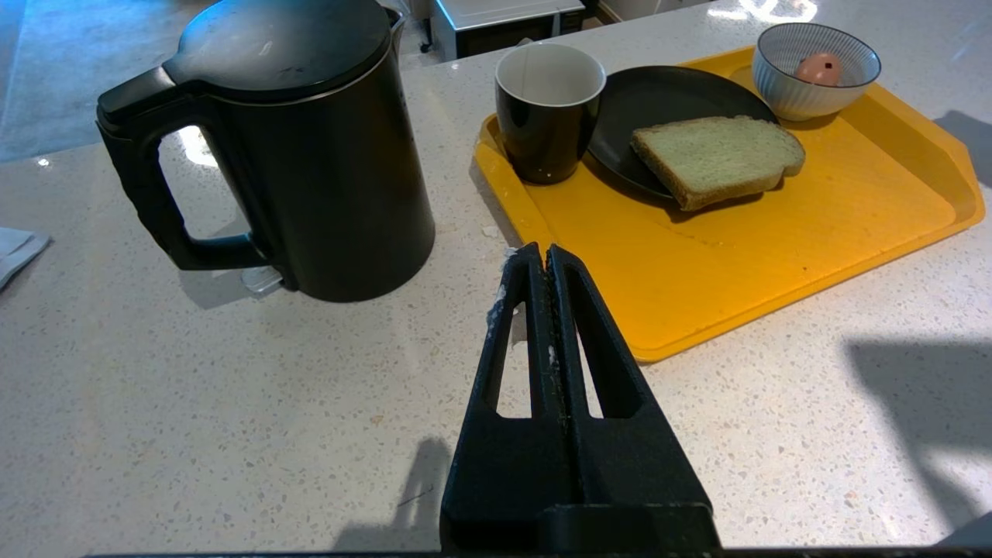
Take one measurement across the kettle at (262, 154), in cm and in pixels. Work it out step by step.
True size ≈ 16.7 cm
Endpoints: (119, 176), (411, 132)
Size in the image = √((411 - 119)² + (176 - 132)²) = 295 px
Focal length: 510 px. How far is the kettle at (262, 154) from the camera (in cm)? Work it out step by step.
Depth = focal length × true size / size in the image = 510 × 16.7 / 295 = 28.9 cm
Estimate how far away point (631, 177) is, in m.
0.460
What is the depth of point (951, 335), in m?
0.390
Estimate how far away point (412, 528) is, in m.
0.309
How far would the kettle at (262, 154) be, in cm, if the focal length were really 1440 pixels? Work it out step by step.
Depth = focal length × true size / size in the image = 1440 × 16.7 / 295 = 81.5 cm
